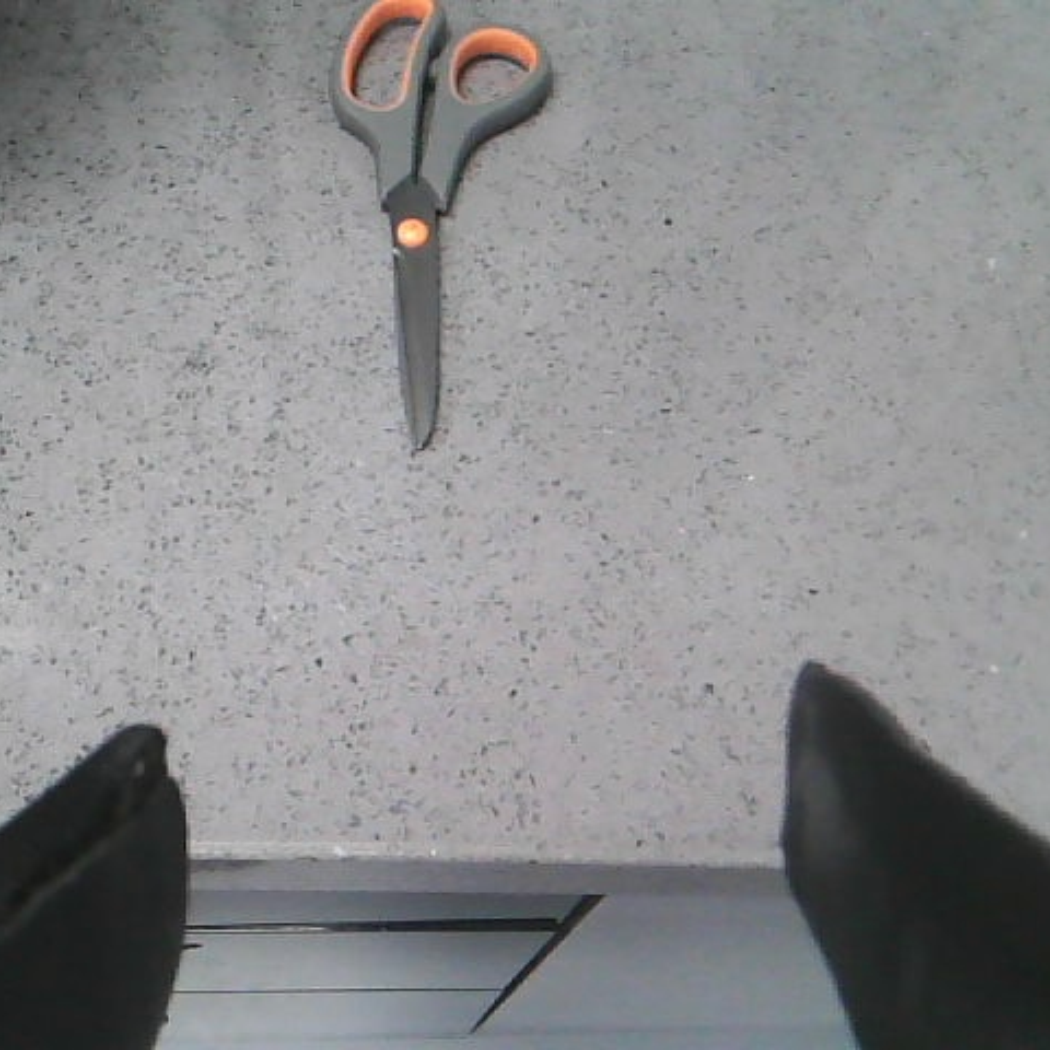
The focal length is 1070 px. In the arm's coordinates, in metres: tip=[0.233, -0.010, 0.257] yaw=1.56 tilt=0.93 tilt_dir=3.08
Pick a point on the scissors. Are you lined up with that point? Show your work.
Scissors: pixel (421, 162)
Going straight down, the gripper lands at: (455, 1003)
Error right in the image ≈ -0.011 m
Error up in the image ≈ 0.262 m
Image right, in the arm's axes = (cos(yaw), sin(yaw)) = (cos(1.56), sin(1.56)) = (0.011, 1.000)
Image up, in the arm's axes = (-sin(yaw), cos(yaw)) = (-1.000, 0.011)
Move = error right × image right + error up × image up = -0.011 × (0.011, 1.000) + 0.262 × (-1.000, 0.011) = (-0.262, -0.008) m
Goal = tip + move = (0.233, -0.010) + (-0.262, -0.008) = (-0.029, -0.018) m
Distance to move = √((-0.262)² + (-0.008)²) = 0.262 m
Lined up (within 0.02 m)? 0.262 ≥ 0.02, so no
